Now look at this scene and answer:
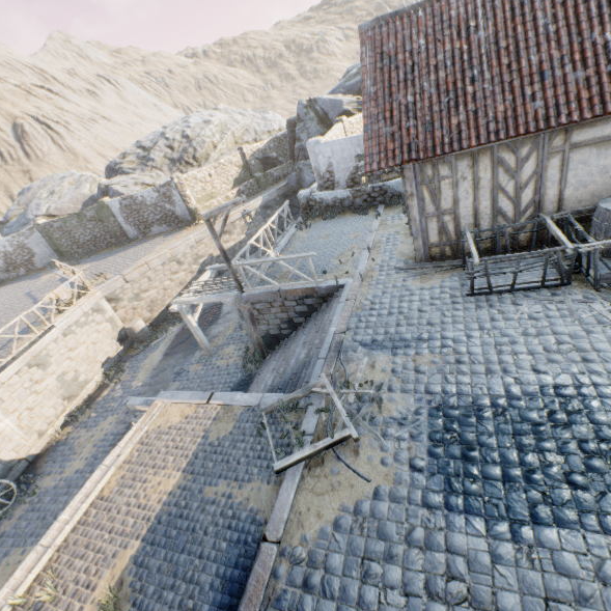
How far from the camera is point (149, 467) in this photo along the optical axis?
6.66 metres

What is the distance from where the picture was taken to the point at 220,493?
5687 mm

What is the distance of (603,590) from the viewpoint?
3.32 metres

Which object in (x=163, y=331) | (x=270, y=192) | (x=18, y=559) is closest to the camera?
(x=18, y=559)

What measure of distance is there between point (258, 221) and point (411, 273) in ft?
53.7

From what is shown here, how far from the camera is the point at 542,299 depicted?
23.1ft

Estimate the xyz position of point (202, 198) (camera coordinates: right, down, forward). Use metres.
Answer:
(-7.30, -7.59, 24.07)

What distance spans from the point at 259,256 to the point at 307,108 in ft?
56.3

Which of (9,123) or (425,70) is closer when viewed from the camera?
(425,70)

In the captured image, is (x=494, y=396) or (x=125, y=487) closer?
(x=494, y=396)

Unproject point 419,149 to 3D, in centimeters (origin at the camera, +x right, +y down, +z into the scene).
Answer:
(275, -373, 803)

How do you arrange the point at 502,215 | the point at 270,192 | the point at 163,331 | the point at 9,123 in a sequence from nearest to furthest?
the point at 502,215 → the point at 163,331 → the point at 270,192 → the point at 9,123

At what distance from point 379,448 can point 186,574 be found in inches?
134

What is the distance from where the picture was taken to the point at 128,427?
12.9m

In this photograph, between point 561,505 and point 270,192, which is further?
point 270,192

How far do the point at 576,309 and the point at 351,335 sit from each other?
4.63 meters

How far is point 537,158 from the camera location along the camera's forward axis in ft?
24.4

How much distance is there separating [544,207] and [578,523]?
6.94 m

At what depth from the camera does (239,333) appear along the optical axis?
16150 millimetres

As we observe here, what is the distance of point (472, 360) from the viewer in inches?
248

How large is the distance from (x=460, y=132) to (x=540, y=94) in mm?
1668

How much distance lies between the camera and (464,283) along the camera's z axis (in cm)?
839

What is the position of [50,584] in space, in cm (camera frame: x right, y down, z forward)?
(-397, 435, 514)
